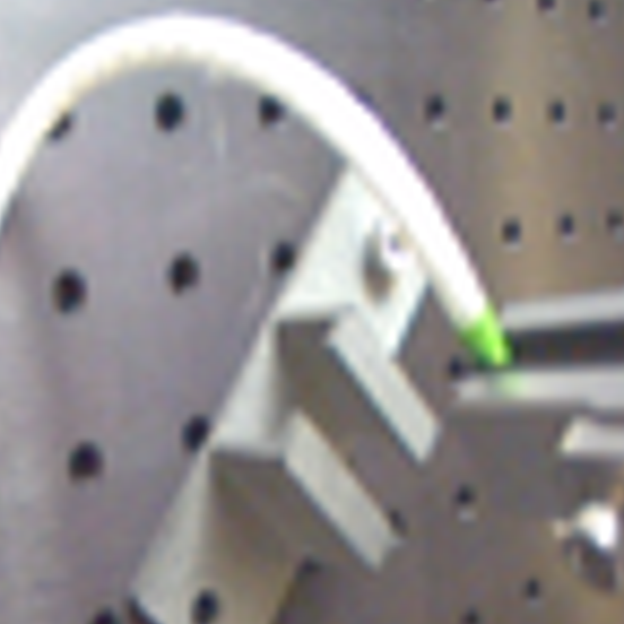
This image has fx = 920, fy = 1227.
is the camera less than 4 inches away from pixel <403, 359>
Yes or no?
No.
What distance separates pixel <186, 160> from the camera, in inches? No need to be exact. Digits only.
7
Measure how far pixel <247, 463> and pixel <359, 420> are from each other. Give it in inches. No need to be exact. Digits only.
1
